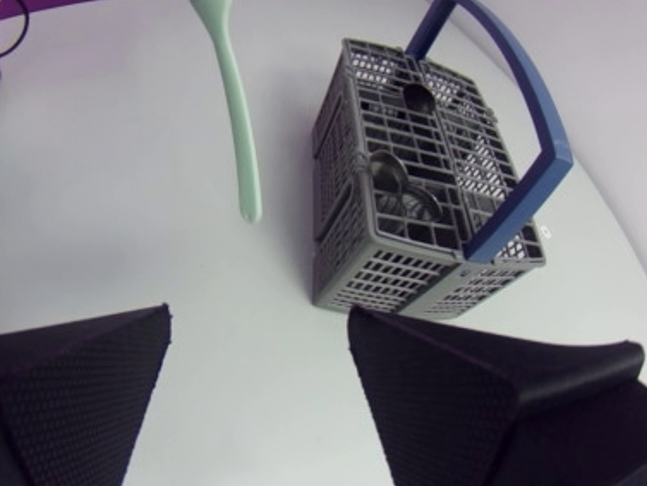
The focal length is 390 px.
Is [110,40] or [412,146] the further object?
[110,40]

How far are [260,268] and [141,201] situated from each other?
0.119 m

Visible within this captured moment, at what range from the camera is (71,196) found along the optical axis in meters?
0.290

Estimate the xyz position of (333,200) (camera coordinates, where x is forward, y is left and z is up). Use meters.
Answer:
(0.302, -0.008, 0.033)

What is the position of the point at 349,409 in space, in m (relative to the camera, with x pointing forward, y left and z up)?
(0.281, -0.023, -0.128)

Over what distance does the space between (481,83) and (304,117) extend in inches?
15.87

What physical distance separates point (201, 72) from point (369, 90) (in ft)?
0.780

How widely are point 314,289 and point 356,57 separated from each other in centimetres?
19.8

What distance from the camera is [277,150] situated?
0.389m

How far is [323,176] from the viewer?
1.120ft

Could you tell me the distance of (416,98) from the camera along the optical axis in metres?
0.280

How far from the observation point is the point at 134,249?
0.946 feet

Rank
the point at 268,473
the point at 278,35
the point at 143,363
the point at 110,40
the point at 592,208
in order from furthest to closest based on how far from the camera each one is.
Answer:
the point at 592,208 → the point at 278,35 → the point at 110,40 → the point at 268,473 → the point at 143,363

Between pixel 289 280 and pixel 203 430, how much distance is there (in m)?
0.138

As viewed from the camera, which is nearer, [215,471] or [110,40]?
[215,471]

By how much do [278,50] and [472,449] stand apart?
1.742ft

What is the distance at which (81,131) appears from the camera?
0.325 metres

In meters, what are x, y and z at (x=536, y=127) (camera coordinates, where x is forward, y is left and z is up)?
(0.176, -0.113, 0.056)

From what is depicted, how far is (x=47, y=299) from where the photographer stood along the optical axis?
24.2 centimetres

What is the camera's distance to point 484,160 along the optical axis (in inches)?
11.40

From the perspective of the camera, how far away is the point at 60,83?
0.347m

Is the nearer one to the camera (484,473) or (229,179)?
(484,473)

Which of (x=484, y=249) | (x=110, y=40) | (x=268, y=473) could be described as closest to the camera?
(x=484, y=249)
